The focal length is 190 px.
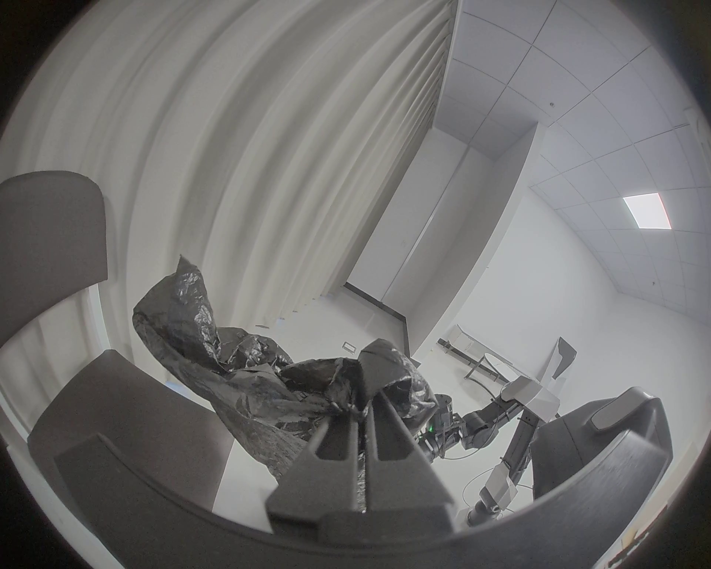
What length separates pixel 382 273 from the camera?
115.40 inches

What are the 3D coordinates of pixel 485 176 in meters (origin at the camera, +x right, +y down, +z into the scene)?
(1.995, -1.671, 2.331)

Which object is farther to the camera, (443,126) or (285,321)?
(443,126)

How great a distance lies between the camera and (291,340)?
51.93 inches

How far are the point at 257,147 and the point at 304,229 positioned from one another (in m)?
0.632

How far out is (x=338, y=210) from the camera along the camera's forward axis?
48.90 inches

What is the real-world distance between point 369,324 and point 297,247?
4.763ft

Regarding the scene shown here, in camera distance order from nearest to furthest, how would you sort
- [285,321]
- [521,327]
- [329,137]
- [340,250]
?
1. [329,137]
2. [285,321]
3. [340,250]
4. [521,327]

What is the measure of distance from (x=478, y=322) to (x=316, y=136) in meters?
3.006

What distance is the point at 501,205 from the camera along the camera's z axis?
147.5 cm

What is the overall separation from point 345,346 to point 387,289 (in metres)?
1.538

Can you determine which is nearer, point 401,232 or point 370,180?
point 370,180

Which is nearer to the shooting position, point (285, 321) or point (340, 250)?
point (285, 321)

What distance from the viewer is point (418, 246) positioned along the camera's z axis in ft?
9.001

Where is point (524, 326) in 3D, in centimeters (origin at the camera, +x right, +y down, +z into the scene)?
(267.6, 65.6, 236.3)

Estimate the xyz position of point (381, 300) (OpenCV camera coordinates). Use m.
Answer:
(0.421, 0.233, 2.993)

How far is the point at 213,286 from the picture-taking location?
0.660m

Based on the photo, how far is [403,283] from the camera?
2.880m

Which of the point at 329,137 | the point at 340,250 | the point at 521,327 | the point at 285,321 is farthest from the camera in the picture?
the point at 521,327

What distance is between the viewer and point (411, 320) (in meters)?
2.552

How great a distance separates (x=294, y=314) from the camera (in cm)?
164.0

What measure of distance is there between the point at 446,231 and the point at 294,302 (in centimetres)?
234.6

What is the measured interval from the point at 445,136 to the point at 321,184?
2.834m
